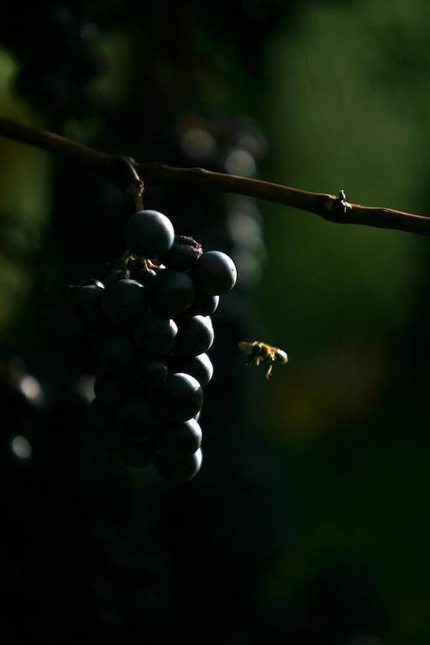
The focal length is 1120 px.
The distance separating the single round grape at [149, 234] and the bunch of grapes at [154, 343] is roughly 3.3 cm.
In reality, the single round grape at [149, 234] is 1.5 cm wide.
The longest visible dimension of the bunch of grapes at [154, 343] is 7.7 cm.
